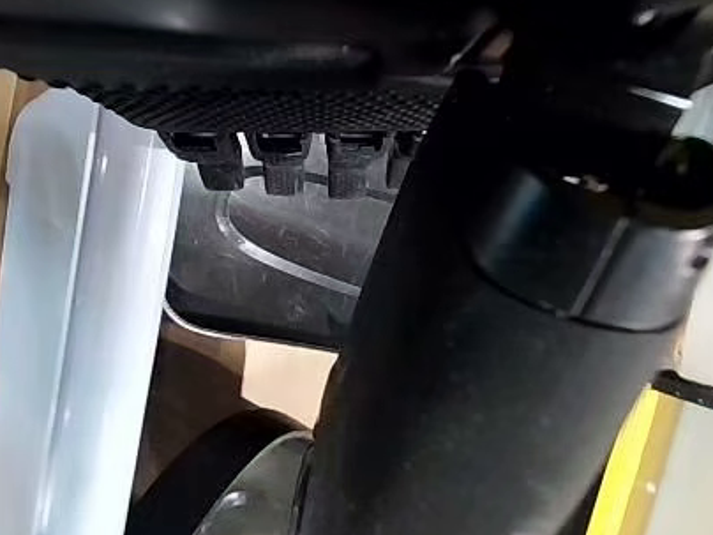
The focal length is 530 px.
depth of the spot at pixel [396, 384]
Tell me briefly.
6.3 centimeters, roughly.
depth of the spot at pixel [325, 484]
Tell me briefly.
7.5 centimeters, roughly.
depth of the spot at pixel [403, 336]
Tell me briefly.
6.2 centimeters, roughly.
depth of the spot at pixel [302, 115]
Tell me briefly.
7.9 centimeters, roughly.
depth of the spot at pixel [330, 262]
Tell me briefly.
31.7 centimeters, roughly.
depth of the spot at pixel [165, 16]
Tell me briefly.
5.1 centimeters, roughly.
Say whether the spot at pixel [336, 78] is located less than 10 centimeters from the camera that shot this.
yes
